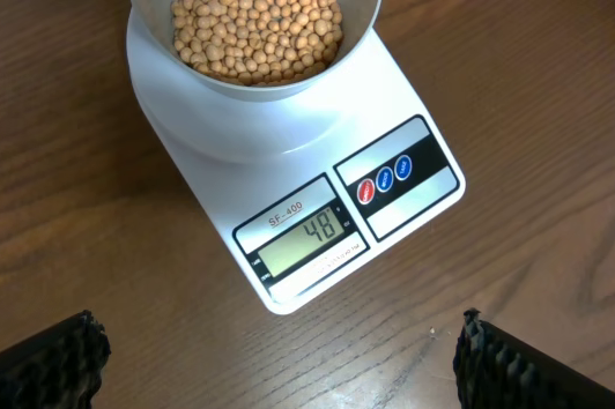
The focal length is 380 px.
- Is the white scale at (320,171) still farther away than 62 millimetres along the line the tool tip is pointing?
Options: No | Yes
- Yes
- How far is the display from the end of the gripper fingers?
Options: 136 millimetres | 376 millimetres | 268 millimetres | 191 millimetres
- 136 millimetres
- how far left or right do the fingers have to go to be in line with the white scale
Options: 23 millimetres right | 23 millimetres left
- 23 millimetres right
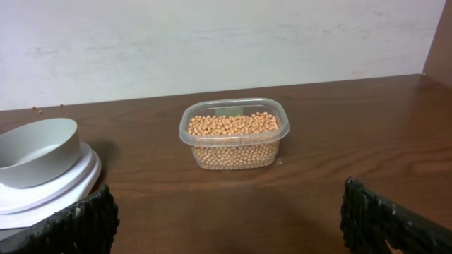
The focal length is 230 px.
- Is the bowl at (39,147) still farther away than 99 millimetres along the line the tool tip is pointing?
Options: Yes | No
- Yes
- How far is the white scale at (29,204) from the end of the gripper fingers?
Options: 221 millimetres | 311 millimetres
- 311 millimetres
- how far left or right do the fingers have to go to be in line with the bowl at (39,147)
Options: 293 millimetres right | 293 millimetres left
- 293 millimetres left
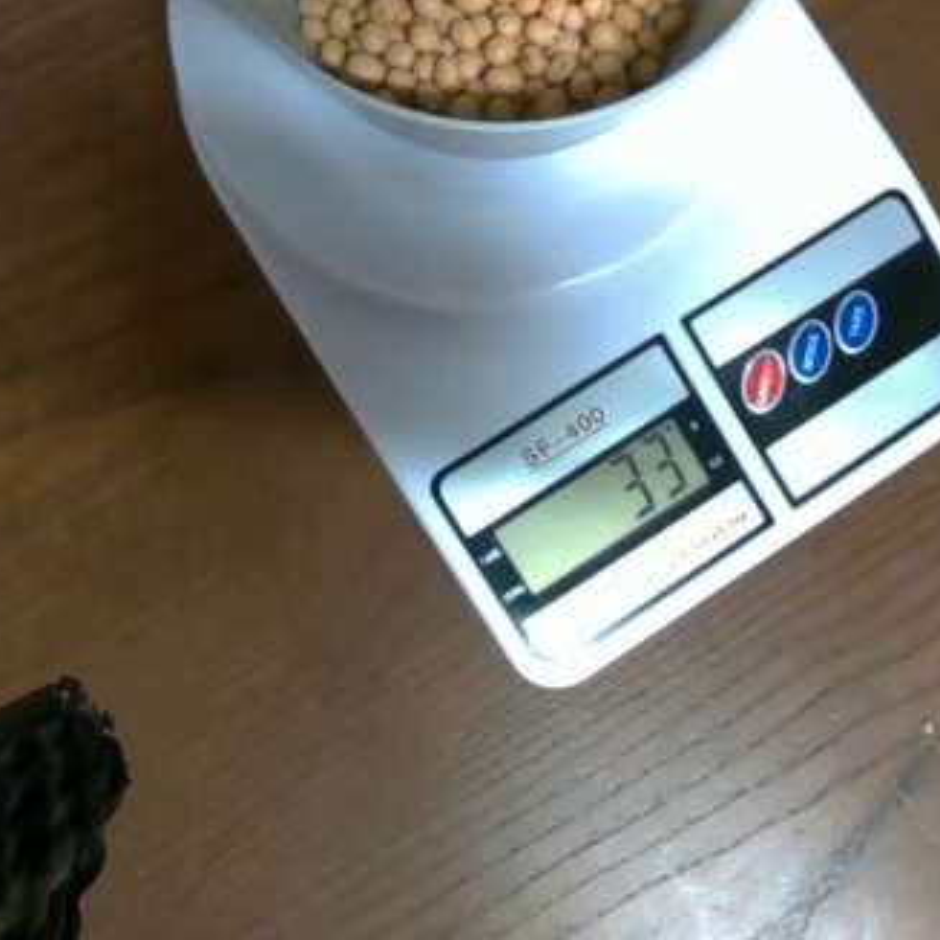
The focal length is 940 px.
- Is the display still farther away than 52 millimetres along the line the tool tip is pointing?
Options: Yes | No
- Yes
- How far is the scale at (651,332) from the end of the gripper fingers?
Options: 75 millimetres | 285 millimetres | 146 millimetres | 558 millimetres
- 146 millimetres
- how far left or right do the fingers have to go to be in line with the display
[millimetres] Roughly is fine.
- 16 millimetres right
